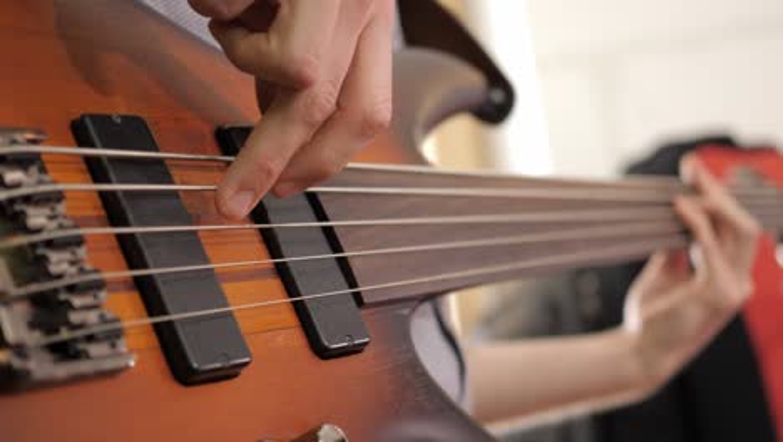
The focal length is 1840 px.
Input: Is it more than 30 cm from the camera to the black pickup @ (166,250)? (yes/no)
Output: Yes.
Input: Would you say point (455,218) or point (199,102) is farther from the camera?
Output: It's point (455,218).
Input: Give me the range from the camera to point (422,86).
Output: Around 92 cm.
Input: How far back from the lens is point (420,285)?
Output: That's 81 cm.
